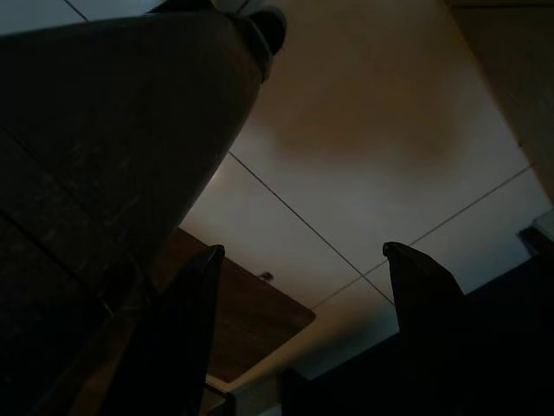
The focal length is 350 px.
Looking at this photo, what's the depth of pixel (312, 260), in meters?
0.76 meters
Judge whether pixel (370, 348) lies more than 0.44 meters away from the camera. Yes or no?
yes
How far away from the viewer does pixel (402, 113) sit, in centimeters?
60 centimeters
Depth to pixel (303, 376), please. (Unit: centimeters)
95 centimeters
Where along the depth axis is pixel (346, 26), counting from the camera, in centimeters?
53 centimeters
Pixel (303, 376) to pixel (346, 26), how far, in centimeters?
87 centimeters
